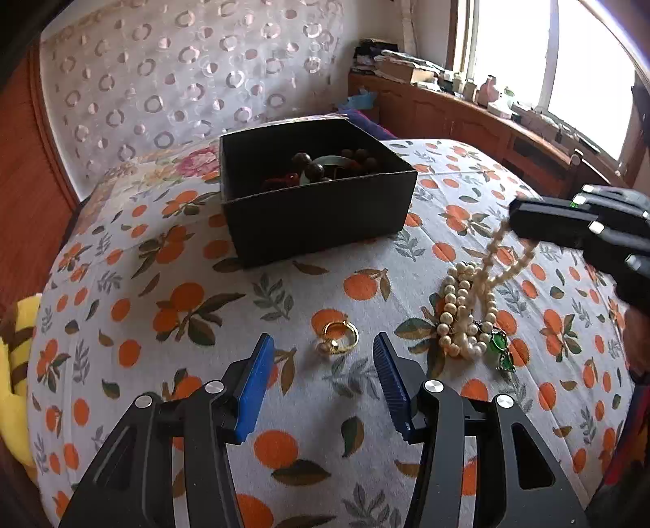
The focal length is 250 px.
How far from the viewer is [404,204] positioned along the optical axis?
0.170 meters

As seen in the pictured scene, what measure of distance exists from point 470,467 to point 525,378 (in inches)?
2.75

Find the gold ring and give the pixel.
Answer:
(339, 337)

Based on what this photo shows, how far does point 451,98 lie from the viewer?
1.032 m

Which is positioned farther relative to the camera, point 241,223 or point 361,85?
point 361,85

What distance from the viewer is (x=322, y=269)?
0.168m

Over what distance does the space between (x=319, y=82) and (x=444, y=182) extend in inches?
79.47

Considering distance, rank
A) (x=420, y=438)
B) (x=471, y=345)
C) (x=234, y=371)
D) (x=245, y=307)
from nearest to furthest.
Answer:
1. (x=420, y=438)
2. (x=234, y=371)
3. (x=471, y=345)
4. (x=245, y=307)

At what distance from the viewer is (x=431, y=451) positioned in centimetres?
4.8

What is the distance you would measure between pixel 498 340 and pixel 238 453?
0.160 meters

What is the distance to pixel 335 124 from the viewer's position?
0.717 feet

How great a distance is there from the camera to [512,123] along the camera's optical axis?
85.0 cm

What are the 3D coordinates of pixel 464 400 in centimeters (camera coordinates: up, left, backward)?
(-4.3, -4.9, -6.9)

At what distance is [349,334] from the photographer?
0.456 feet

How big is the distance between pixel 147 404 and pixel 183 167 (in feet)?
3.577

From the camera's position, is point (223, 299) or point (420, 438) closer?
point (420, 438)

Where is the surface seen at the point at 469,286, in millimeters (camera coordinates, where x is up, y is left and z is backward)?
(-7, -97, -148)

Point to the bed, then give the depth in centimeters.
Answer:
(171, 284), 15.8 centimeters

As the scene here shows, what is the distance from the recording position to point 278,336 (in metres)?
0.137
